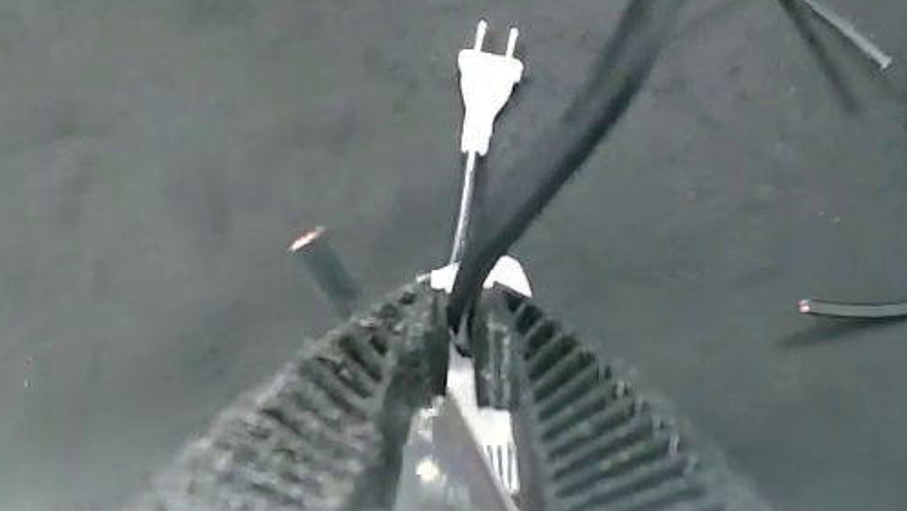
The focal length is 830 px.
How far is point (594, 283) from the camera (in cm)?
31.1
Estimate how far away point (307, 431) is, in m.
0.094
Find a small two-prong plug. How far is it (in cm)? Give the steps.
Position in the image: (489, 73)
Edges: (460, 89), (513, 89)
Apparent size = 513 - 460 = 53 px
True size ~ 2.1 cm
Distance from the camera = focal length * true size / apparent size = 830 * 2.1 / 53 = 32.9 cm
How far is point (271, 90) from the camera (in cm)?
32.6
